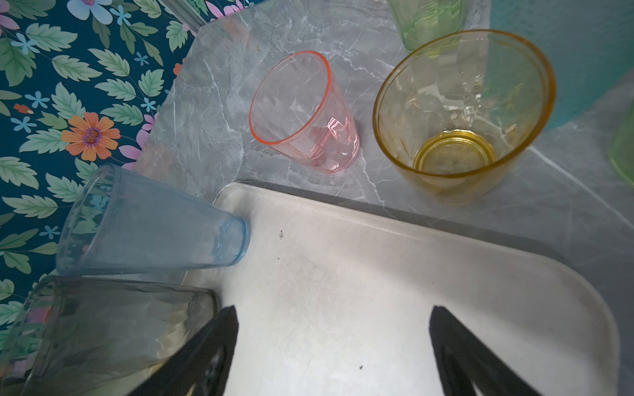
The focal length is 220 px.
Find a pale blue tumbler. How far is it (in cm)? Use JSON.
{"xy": [137, 226], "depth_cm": 17.4}
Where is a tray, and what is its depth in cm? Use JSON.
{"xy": [337, 282], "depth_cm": 20.8}
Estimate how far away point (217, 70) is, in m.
0.47
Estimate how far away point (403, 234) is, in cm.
19.3
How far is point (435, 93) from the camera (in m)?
0.16
